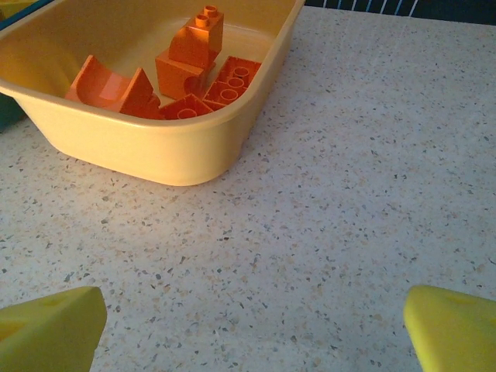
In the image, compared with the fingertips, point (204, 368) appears lower.
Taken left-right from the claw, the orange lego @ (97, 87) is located 8.2 centimeters left.
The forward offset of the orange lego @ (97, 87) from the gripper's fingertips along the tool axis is 9.9 centimeters.
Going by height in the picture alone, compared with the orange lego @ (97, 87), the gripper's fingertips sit lower.
